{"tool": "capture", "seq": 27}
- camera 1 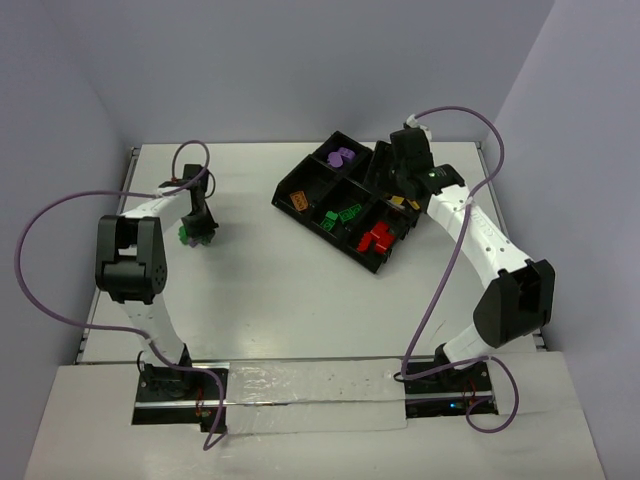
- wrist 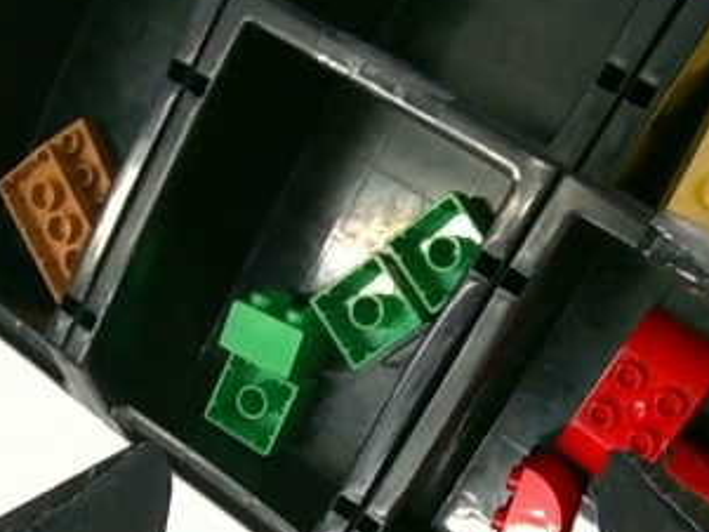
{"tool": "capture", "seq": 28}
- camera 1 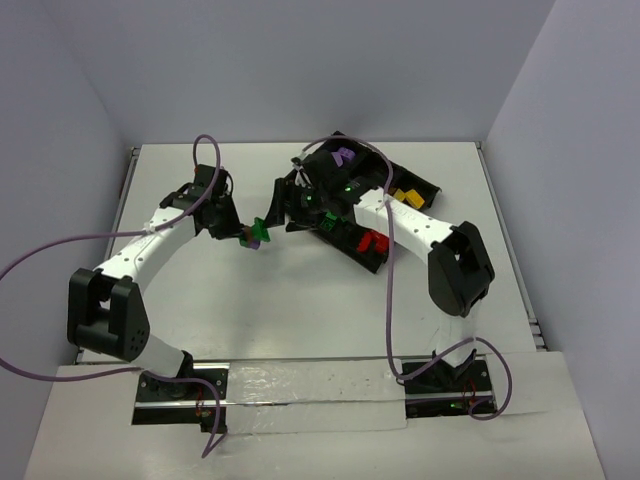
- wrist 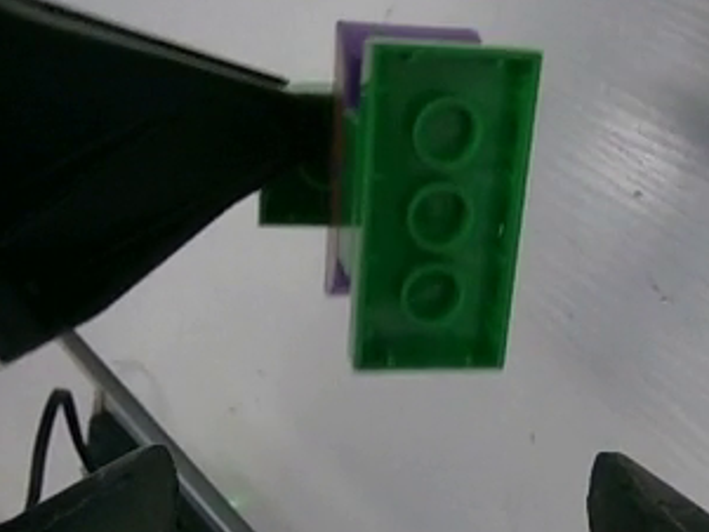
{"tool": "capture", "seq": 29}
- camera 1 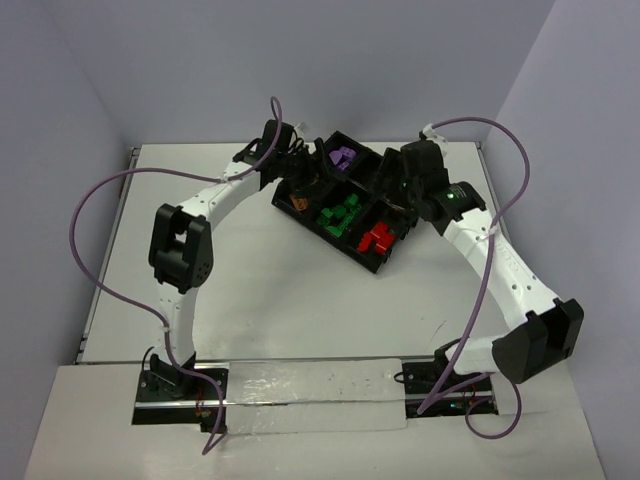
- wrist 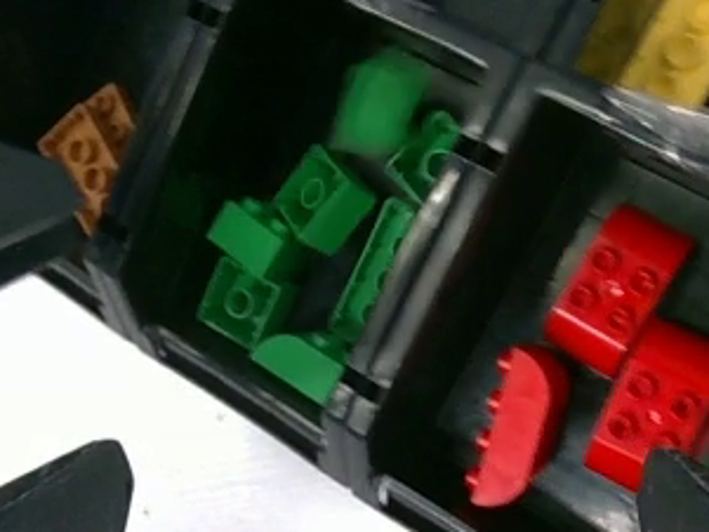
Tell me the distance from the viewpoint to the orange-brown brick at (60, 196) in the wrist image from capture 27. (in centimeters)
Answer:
39.8 centimetres.
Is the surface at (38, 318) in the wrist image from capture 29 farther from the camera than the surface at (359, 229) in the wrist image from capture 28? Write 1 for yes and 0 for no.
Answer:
1
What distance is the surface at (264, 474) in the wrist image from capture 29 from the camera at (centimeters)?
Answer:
42.4 centimetres.
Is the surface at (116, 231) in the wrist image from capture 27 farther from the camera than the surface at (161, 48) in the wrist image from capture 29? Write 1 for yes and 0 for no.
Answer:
0
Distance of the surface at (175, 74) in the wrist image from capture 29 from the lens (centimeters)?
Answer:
35.9 centimetres.
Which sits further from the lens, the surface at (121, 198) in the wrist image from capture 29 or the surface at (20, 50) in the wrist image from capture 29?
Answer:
The surface at (20, 50) in the wrist image from capture 29.
